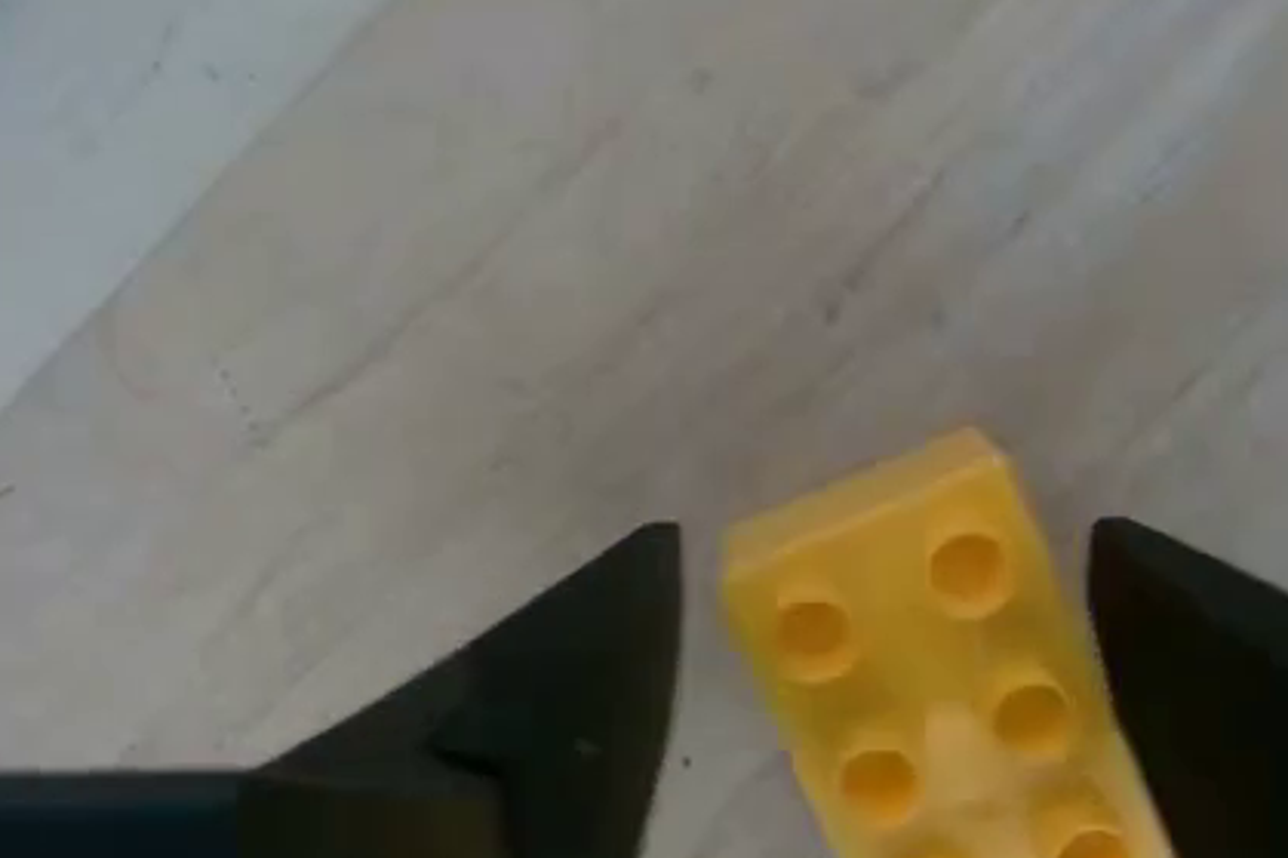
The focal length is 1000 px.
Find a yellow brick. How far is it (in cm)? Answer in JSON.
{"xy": [905, 619], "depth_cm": 9.8}
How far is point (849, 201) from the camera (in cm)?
11.1
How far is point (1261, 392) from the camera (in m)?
0.11
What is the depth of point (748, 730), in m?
0.12
